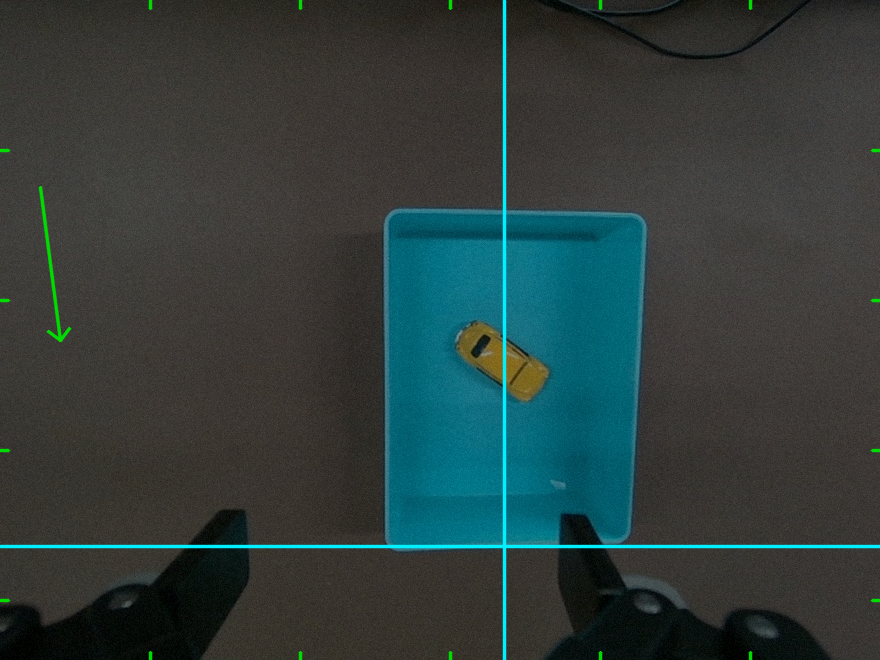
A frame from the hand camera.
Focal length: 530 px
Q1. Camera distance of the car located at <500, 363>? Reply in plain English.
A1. Roughly 544 millimeters.

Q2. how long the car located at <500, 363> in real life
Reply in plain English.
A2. around 104 millimeters

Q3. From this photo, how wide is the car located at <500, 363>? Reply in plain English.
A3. Somewhere near 42 millimeters.

